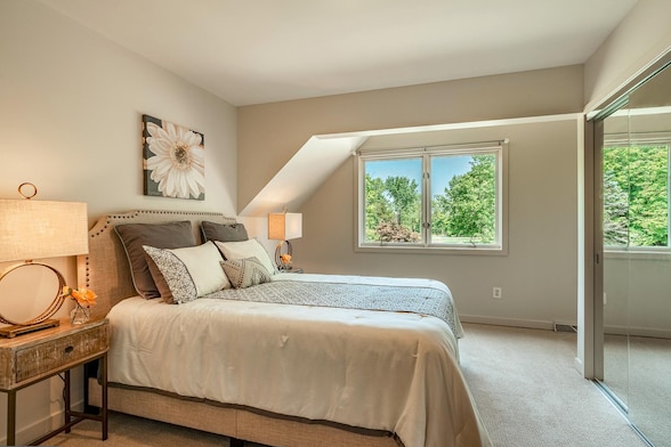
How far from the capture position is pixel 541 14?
81.5 inches

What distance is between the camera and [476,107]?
2935mm

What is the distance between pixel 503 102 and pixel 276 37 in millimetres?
1904

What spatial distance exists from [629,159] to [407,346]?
1.93m

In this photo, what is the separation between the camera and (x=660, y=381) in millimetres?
1819

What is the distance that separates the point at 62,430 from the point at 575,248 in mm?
4684

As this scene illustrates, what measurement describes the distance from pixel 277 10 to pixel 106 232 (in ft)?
5.85

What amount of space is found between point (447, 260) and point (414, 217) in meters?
0.69

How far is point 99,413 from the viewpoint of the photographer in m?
2.16

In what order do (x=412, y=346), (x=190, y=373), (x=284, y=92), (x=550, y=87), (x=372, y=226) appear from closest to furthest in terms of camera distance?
(x=412, y=346) < (x=190, y=373) < (x=550, y=87) < (x=284, y=92) < (x=372, y=226)

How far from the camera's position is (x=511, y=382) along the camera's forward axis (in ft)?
8.41

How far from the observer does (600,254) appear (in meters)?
2.52

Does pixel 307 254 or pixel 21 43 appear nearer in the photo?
pixel 21 43

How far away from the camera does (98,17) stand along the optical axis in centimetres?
217

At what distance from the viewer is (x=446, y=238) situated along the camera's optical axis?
4.29m

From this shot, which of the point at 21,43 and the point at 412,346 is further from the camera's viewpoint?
the point at 21,43

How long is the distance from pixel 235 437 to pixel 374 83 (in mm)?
2860

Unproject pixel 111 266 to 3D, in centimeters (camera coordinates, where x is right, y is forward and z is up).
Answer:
(-149, 232, -29)

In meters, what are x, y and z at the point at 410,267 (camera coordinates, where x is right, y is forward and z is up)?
(0.96, 4.36, -0.57)

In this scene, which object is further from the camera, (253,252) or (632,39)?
(253,252)

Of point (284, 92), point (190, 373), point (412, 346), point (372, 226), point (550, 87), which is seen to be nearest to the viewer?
point (412, 346)

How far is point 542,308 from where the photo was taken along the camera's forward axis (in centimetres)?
384

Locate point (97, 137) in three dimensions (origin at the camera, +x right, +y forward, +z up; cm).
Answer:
(-159, 234, 57)
